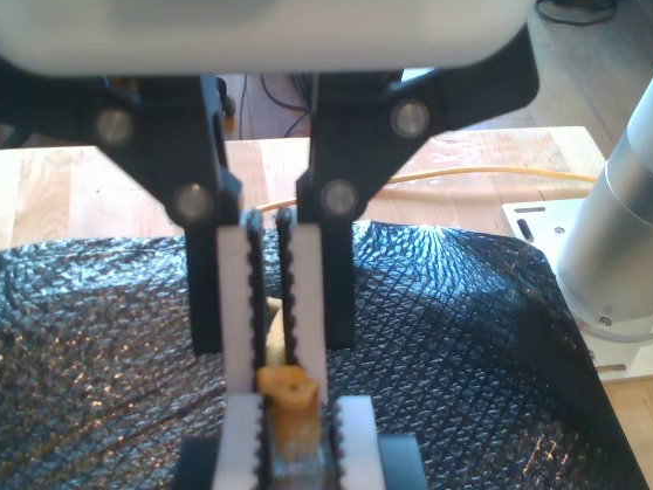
estimated depth of pixel (94,377) = 0.398 m.
pixel (361,178) camera depth = 0.139 m.
camera depth of pixel (549,426) = 0.419 m.
3D dist pixel (94,377) to pixel (179,201) = 0.291 m.
range to pixel (454,336) = 0.445 m.
deeper of pixel (185,397) and pixel (179,201) = Pixel (185,397).
